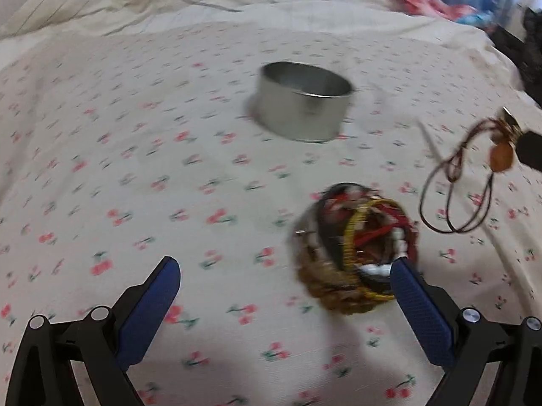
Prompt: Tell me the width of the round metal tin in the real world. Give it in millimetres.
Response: Somewhere near 91 millimetres.

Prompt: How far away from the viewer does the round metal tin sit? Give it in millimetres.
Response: Approximately 221 millimetres.

